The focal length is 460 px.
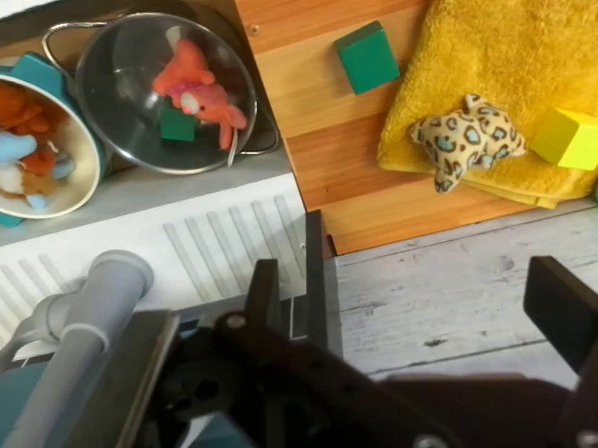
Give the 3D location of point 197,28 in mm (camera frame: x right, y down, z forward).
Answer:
(-69, -134, 317)

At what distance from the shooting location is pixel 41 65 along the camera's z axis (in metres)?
0.344

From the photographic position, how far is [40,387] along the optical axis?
0.299 metres

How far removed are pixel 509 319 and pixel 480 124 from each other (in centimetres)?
12.7

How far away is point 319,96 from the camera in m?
0.307

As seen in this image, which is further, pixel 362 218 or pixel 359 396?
pixel 362 218

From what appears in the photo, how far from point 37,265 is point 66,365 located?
4.92 inches

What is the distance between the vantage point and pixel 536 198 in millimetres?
331

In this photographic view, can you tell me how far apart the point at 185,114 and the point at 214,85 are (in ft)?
0.128

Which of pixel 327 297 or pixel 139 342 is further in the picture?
pixel 327 297

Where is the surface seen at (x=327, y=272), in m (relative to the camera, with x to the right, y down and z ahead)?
(0.020, 0.034, 0.316)

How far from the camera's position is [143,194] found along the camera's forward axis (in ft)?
1.266

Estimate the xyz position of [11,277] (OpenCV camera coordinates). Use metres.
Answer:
(-0.245, 0.046, 0.410)

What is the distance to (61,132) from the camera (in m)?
0.410

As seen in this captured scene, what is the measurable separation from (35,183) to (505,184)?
1.254 feet

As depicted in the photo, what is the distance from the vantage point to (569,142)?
28.7 cm

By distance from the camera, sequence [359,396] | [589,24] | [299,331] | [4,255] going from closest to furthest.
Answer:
[359,396], [589,24], [299,331], [4,255]

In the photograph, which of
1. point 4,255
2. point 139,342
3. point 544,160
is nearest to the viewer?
point 139,342

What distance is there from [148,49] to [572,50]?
0.301m

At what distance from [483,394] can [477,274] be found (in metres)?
0.242

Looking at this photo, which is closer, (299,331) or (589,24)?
(589,24)

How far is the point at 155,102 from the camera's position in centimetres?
38.9

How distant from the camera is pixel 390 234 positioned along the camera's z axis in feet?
1.184
